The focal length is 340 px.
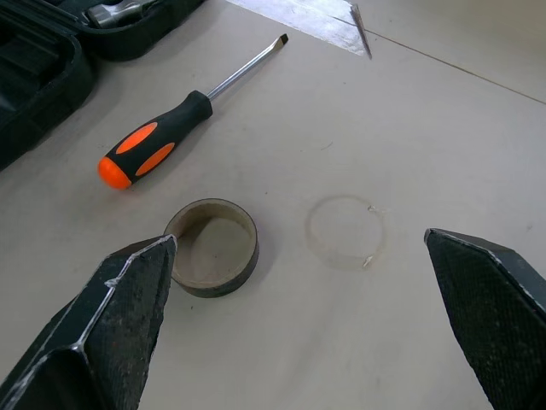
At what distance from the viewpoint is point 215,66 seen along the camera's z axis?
24.6 centimetres

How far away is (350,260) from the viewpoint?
181mm

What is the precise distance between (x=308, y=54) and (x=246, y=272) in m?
0.169

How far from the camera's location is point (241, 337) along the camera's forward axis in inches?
6.48

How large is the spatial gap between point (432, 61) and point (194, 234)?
0.684 feet

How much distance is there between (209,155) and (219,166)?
0.011 metres

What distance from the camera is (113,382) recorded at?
0.203ft

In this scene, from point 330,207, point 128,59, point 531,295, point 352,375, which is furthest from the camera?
point 128,59

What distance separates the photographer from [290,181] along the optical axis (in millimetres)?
205

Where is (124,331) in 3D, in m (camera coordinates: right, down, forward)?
(-0.029, 0.026, 0.067)

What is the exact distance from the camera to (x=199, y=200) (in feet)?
0.625

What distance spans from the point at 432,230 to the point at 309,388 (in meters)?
0.100

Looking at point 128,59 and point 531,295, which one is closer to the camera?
point 531,295

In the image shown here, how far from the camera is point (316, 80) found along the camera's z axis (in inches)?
9.38

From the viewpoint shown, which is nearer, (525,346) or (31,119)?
(525,346)

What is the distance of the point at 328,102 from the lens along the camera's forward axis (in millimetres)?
229

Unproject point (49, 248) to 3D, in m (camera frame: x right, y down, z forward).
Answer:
(-0.126, 0.026, 0.192)

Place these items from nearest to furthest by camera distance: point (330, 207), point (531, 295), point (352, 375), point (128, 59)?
1. point (531, 295)
2. point (352, 375)
3. point (330, 207)
4. point (128, 59)

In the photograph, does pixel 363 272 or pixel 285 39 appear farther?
pixel 285 39

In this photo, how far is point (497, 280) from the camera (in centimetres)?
6.8

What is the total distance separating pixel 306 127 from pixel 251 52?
0.080 m

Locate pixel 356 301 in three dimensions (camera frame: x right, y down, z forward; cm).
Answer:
(4.5, 5.0, 17.0)

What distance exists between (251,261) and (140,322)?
10.4cm
